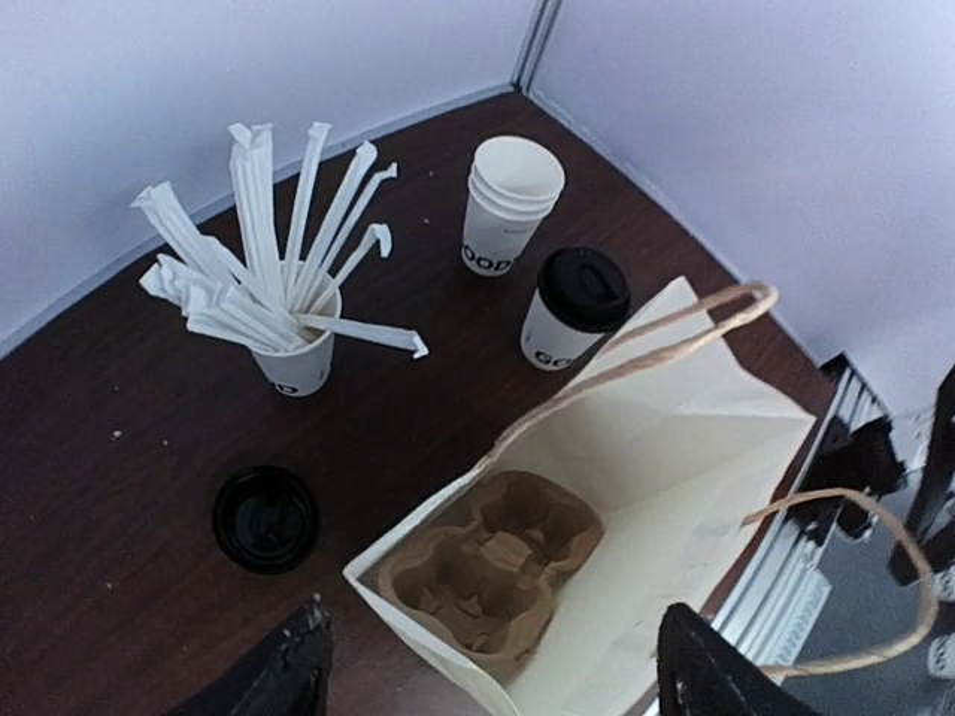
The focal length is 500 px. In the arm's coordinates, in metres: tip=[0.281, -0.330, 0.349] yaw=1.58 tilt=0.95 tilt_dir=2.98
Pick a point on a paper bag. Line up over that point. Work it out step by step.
Paper bag: at (688, 449)
Spot straight below the gripper: (403, 625)
Gap right in the picture ≈ 0.164 m
Gap up in the picture ≈ 0.107 m
Picture right, in the arm's axes = (cos(yaw), sin(yaw)) = (cos(1.58), sin(1.58)) = (-0.009, 1.000)
Picture up, in the arm's axes = (-sin(yaw), cos(yaw)) = (-1.000, -0.009)
Move = gap right · picture right + gap up · picture up = 0.164 · (-0.009, 1.000) + 0.107 · (-1.000, -0.009) = (-0.108, 0.163) m
Target = tip + move = (0.281, -0.330) + (-0.108, 0.163) = (0.173, -0.167) m
Length of the move = √((-0.108)² + 0.163²) = 0.196 m
Lined up already (within 0.02 m)? 0.196 ≥ 0.02, so no
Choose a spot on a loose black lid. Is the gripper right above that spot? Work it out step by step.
Loose black lid: at (266, 518)
Spot straight below the gripper: (403, 625)
Gap right in the picture ≈ -0.121 m
Gap up in the picture ≈ 0.076 m
Picture right, in the arm's axes = (cos(yaw), sin(yaw)) = (cos(1.58), sin(1.58)) = (-0.009, 1.000)
Picture up, in the arm's axes = (-sin(yaw), cos(yaw)) = (-1.000, -0.009)
Move = gap right · picture right + gap up · picture up = -0.121 · (-0.009, 1.000) + 0.076 · (-1.000, -0.009) = (-0.075, -0.122) m
Target = tip + move = (0.281, -0.330) + (-0.075, -0.122) = (0.206, -0.452) m
Length of the move = √((-0.075)² + (-0.122)²) = 0.143 m
Lined up (within 0.02 m)? 0.143 ≥ 0.02, so no
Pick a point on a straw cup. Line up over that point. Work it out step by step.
Straw cup: at (294, 363)
Spot straight below the gripper: (403, 625)
Gap right in the picture ≈ -0.104 m
Gap up in the picture ≈ 0.185 m
Picture right, in the arm's axes = (cos(yaw), sin(yaw)) = (cos(1.58), sin(1.58)) = (-0.009, 1.000)
Picture up, in the arm's axes = (-sin(yaw), cos(yaw)) = (-1.000, -0.009)
Move = gap right · picture right + gap up · picture up = -0.104 · (-0.009, 1.000) + 0.185 · (-1.000, -0.009) = (-0.184, -0.106) m
Target = tip + move = (0.281, -0.330) + (-0.184, -0.106) = (0.097, -0.436) m
Length of the move = √((-0.184)² + (-0.106)²) = 0.212 m
Lined up already (within 0.02 m)? 0.212 ≥ 0.02, so no
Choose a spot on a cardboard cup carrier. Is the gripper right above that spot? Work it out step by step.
Cardboard cup carrier: at (490, 575)
Spot straight below the gripper: (403, 625)
Gap right in the picture ≈ 0.055 m
Gap up in the picture ≈ 0.039 m
Picture right, in the arm's axes = (cos(yaw), sin(yaw)) = (cos(1.58), sin(1.58)) = (-0.009, 1.000)
Picture up, in the arm's axes = (-sin(yaw), cos(yaw)) = (-1.000, -0.009)
Move = gap right · picture right + gap up · picture up = 0.055 · (-0.009, 1.000) + 0.039 · (-1.000, -0.009) = (-0.039, 0.055) m
Target = tip + move = (0.281, -0.330) + (-0.039, 0.055) = (0.242, -0.275) m
Length of the move = √((-0.039)² + 0.055²) = 0.067 m
Lined up (within 0.02 m)? 0.067 ≥ 0.02, so no
